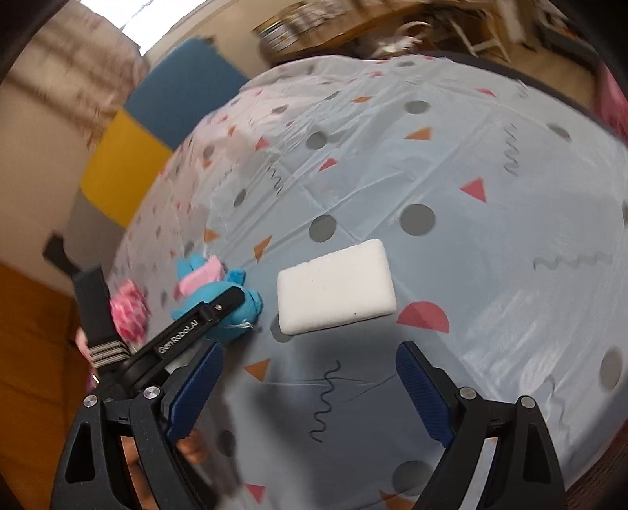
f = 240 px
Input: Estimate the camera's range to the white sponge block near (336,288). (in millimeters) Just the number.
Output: 178
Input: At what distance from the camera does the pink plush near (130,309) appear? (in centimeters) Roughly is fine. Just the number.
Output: 35
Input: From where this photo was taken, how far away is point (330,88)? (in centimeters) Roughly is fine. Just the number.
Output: 35
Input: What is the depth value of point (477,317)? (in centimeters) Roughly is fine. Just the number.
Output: 13
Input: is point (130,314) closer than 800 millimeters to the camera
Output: yes
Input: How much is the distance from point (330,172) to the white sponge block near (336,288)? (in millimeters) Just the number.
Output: 149
